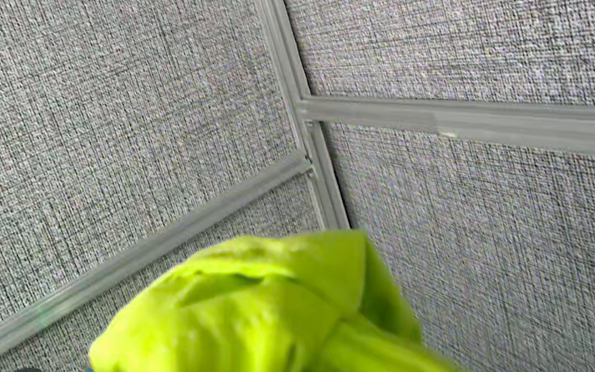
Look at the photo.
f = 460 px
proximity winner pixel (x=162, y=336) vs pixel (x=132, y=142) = Pixel (x=162, y=336)
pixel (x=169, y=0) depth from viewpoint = 0.666 m
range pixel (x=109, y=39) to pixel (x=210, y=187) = 0.279 m
